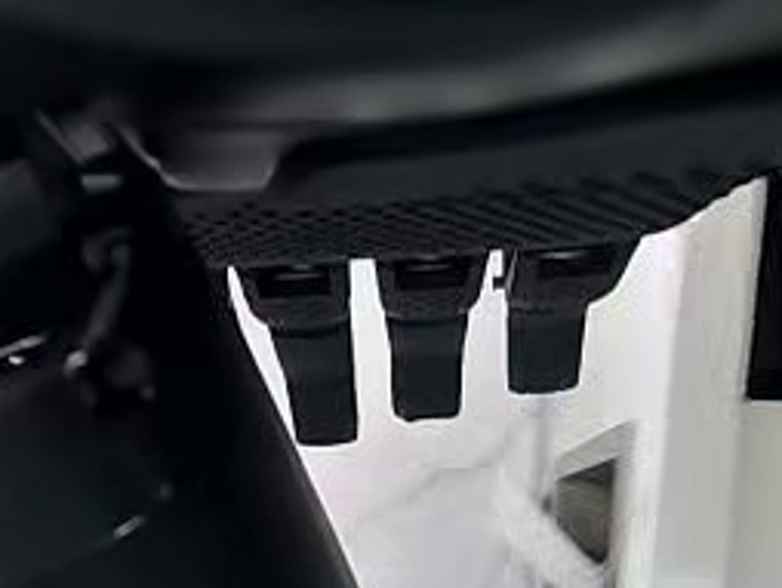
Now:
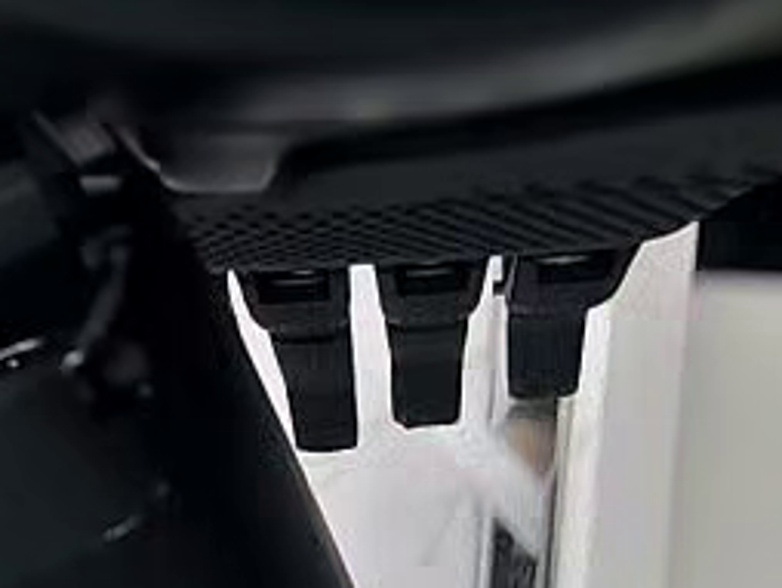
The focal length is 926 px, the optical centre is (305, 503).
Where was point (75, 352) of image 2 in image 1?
on the gripper
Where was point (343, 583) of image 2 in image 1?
on the gripper
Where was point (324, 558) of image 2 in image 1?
on the gripper
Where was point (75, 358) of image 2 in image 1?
on the gripper
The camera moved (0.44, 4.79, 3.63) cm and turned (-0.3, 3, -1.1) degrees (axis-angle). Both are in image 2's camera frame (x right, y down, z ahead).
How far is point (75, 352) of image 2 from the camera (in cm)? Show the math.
In image 1: it moves with the camera, so can't triangulate
Estimated depth ≈ 5.2 cm
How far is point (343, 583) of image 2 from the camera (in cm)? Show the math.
In image 1: it moves with the camera, so can't triangulate
Estimated depth ≈ 7.1 cm
